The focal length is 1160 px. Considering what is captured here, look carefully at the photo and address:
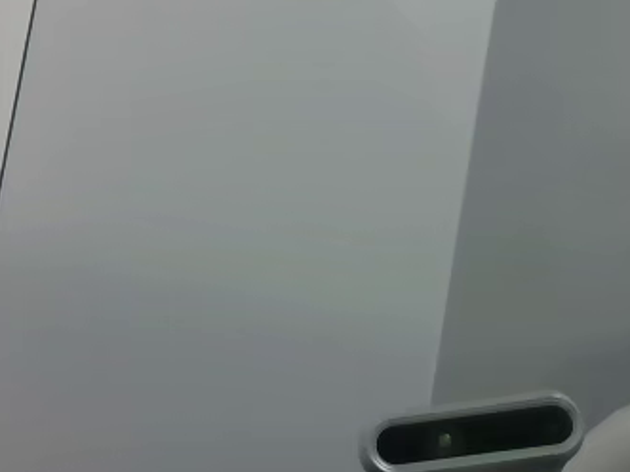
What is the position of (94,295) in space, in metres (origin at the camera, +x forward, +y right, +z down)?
(0.954, -0.184, 0.050)

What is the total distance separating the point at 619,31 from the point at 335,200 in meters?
0.37

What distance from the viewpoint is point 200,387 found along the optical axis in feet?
3.09

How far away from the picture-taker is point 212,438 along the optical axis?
0.94 meters

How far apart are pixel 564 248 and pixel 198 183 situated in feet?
1.22

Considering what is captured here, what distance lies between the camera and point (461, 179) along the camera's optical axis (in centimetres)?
95.2

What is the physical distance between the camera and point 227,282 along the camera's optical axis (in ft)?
3.11

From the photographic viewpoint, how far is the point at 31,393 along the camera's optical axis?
37.34 inches

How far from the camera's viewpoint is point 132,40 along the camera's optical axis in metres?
0.97

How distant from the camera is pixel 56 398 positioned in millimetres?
947

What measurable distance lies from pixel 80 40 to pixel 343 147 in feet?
0.79

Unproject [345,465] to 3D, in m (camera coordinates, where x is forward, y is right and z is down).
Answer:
(0.930, 0.024, 0.185)

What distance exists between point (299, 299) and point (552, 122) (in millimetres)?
345

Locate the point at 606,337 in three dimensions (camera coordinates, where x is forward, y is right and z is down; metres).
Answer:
(1.103, 0.270, 0.095)

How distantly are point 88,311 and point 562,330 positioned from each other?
17.63 inches

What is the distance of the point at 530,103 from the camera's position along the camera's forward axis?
44.87 inches

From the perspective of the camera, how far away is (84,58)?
97.5 cm

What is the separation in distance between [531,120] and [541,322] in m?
0.20
